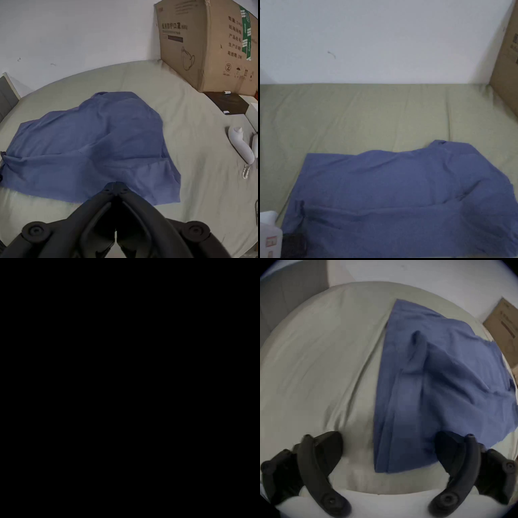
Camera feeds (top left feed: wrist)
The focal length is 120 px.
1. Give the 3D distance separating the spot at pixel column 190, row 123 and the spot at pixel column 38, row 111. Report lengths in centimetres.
About 72.9cm
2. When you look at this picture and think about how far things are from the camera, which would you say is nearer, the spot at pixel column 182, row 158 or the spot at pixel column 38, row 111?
The spot at pixel column 182, row 158
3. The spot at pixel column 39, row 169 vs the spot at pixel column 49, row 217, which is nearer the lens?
The spot at pixel column 49, row 217
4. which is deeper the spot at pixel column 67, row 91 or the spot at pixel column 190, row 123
The spot at pixel column 67, row 91
